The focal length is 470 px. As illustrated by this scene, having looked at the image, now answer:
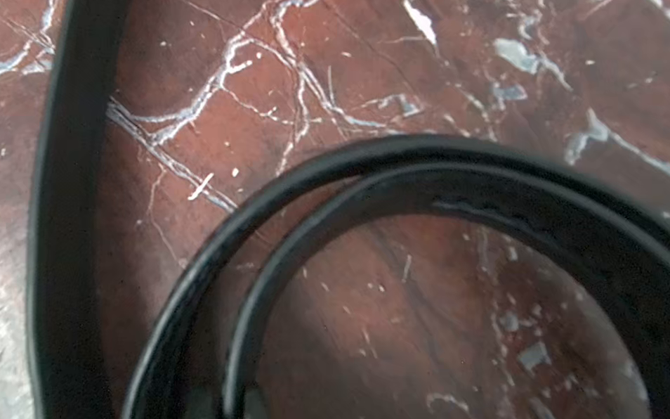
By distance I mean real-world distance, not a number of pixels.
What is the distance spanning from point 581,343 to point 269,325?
74 mm

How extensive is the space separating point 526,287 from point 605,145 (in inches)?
1.70

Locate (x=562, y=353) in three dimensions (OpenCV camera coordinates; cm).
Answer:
(5.1, 3.1, 13.4)

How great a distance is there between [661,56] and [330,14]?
92 mm

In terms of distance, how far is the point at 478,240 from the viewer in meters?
0.136

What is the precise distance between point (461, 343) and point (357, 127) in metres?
0.056

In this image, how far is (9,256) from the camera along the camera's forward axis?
0.116m

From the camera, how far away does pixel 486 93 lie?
0.472 ft

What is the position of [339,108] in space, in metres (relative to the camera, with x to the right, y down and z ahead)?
(0.001, -0.027, 0.137)

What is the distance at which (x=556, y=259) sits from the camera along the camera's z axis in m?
0.135

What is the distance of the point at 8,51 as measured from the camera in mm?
125

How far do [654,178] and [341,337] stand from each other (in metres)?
0.090

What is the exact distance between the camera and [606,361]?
13.5 cm

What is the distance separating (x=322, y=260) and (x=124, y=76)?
0.249 feet

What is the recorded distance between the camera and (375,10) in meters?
0.144

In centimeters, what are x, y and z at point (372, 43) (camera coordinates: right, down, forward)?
(1.0, -4.6, 14.2)

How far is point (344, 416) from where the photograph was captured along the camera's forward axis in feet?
0.407

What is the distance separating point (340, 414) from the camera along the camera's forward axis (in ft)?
0.406
